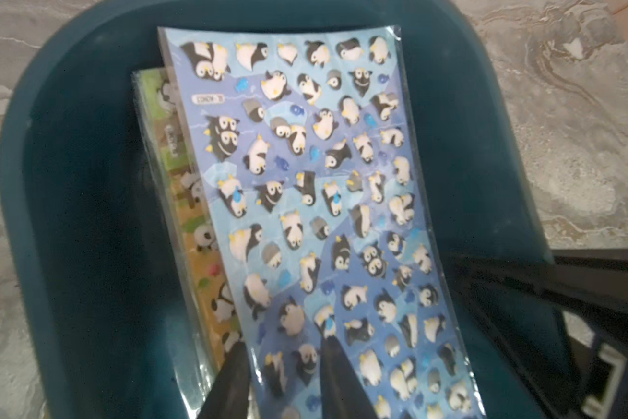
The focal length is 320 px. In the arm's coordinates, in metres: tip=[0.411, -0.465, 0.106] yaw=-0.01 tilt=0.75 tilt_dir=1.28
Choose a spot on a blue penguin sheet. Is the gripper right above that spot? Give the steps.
Blue penguin sheet: pixel (306, 174)
Where the gripper would land: (274, 337)
Gap right in the picture: about 0.010 m
Gap up in the picture: about 0.053 m
Picture right, in the arm's axes = (cos(yaw), sin(yaw)) = (cos(-0.01), sin(-0.01)) = (1.000, -0.010)
Picture up, in the arm's axes = (-sin(yaw), cos(yaw)) = (0.010, 1.000)
Move = gap right * picture right + gap up * picture up = 0.010 * (1.000, -0.010) + 0.053 * (0.010, 1.000) = (0.011, 0.053) m
New position = tip + move = (0.411, -0.465) + (0.011, 0.053) = (0.422, -0.412) m
Length of the move = sqrt(0.011^2 + 0.053^2) = 0.054 m
Lined up (within 0.02 m)? 0.054 >= 0.02, so no
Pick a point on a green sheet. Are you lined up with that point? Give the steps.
Green sheet: pixel (177, 155)
Where the gripper would land: (274, 337)
Gap right in the picture: about -0.037 m
Gap up in the picture: about 0.058 m
Picture right, in the arm's axes = (cos(yaw), sin(yaw)) = (cos(-0.01), sin(-0.01)) = (1.000, -0.010)
Picture up, in the arm's axes = (-sin(yaw), cos(yaw)) = (0.010, 1.000)
Move = gap right * picture right + gap up * picture up = -0.037 * (1.000, -0.010) + 0.058 * (0.010, 1.000) = (-0.036, 0.058) m
New position = tip + move = (0.411, -0.465) + (-0.036, 0.058) = (0.375, -0.407) m
Length of the move = sqrt((-0.036)^2 + 0.058^2) = 0.068 m
Lined up (within 0.02 m)? 0.068 >= 0.02, so no
